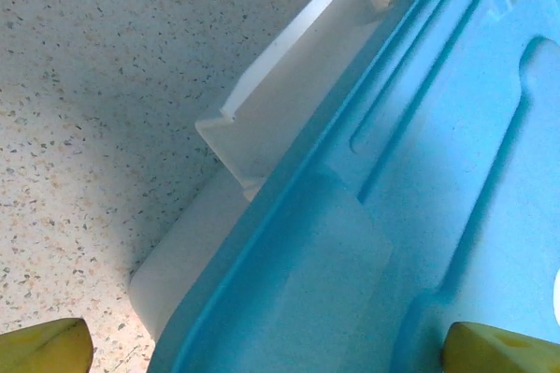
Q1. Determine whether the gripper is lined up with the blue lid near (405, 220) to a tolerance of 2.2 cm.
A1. No

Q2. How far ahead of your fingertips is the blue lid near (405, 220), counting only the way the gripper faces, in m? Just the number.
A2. 0.012

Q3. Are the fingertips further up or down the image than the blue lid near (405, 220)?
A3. Down

